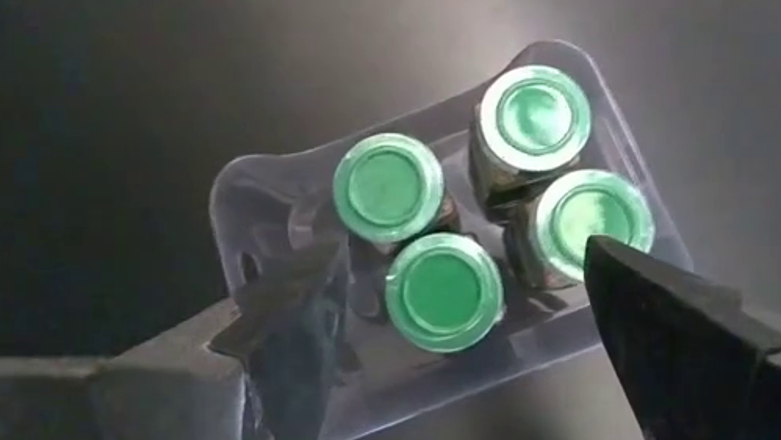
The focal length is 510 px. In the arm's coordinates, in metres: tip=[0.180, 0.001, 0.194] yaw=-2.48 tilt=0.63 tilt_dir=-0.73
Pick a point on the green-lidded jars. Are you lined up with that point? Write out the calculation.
Green-lidded jars: at (443, 287)
Spot straight below the gripper: (478, 273)
Gap right in the picture ≈ -0.013 m
Gap up in the picture ≈ -0.005 m
Picture right, in the arm's axes = (cos(yaw), sin(yaw)) = (cos(-2.48), sin(-2.48)) = (-0.789, -0.614)
Picture up, in the arm's axes = (-sin(yaw), cos(yaw)) = (0.614, -0.789)
Move = gap right * picture right + gap up * picture up = -0.013 * (-0.789, -0.614) + (-0.005) * (0.614, -0.789) = (0.007, 0.012) m
Target = tip + move = (0.180, 0.001) + (0.007, 0.012) = (0.187, 0.013) m
Length of the move = sqrt(0.007^2 + 0.012^2) = 0.014 m
Lined up (within 0.02 m)? 0.014 < 0.02, so yes
